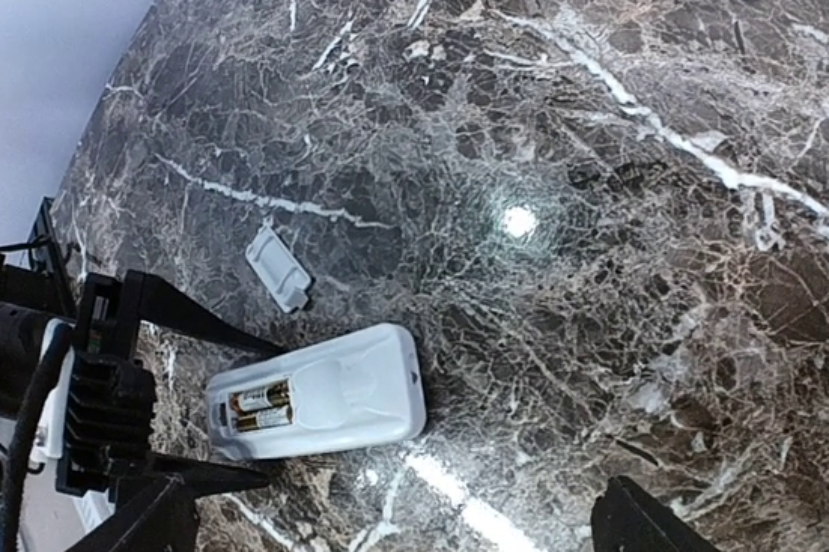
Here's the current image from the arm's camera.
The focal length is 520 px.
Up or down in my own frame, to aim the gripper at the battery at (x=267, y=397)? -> The gripper should go down.
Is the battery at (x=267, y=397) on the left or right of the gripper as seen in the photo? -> It's left for the battery at (x=267, y=397).
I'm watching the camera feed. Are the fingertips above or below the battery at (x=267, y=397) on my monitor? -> The fingertips appear below the battery at (x=267, y=397) in the photo.
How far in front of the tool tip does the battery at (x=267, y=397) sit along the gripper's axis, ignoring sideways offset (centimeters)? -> 11.8 centimeters from the fingertips.
